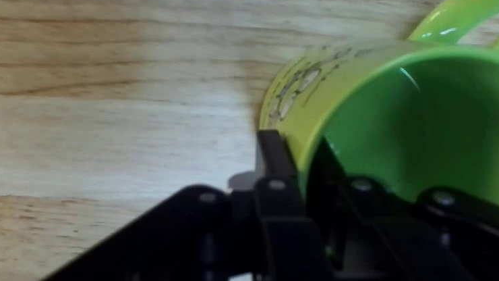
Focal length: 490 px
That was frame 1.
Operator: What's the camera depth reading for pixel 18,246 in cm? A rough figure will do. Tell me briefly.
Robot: 24 centimeters.
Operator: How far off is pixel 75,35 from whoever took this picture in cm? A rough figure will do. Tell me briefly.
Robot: Close to 21 centimeters.
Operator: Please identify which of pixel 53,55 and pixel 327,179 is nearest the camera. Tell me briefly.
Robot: pixel 327,179
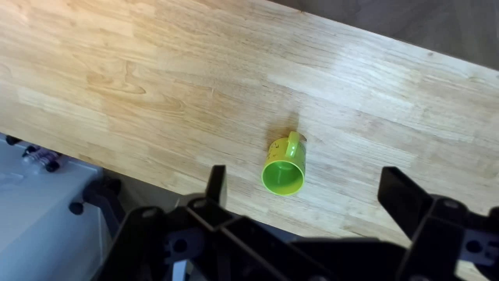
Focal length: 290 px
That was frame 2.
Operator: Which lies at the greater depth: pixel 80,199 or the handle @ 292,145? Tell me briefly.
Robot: It's pixel 80,199.
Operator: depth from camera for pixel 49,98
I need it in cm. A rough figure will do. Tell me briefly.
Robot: Somewhere near 70 centimeters.
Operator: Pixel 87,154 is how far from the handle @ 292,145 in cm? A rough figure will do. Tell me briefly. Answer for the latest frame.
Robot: Close to 57 centimeters.
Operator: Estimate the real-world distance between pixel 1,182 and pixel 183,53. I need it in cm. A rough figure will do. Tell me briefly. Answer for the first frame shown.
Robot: Around 11 centimeters, point to point.
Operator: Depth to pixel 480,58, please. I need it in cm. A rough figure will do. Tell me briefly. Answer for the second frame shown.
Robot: Approximately 109 centimeters.
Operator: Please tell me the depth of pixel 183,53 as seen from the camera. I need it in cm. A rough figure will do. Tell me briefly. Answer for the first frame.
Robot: Pixel 183,53 sits about 22 centimeters away.
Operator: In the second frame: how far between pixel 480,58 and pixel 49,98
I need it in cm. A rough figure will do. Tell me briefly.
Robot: My estimate is 143 centimeters.
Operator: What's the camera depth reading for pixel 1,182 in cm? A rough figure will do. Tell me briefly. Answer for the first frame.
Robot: Maybe 23 centimeters.
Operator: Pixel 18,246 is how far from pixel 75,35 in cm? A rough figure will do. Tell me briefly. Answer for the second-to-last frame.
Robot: My estimate is 11 centimeters.
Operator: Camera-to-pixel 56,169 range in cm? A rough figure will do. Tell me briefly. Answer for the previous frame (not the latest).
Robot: Its depth is about 23 centimeters.
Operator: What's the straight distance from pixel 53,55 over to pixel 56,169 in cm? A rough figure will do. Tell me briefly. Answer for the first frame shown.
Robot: Approximately 6 centimeters.
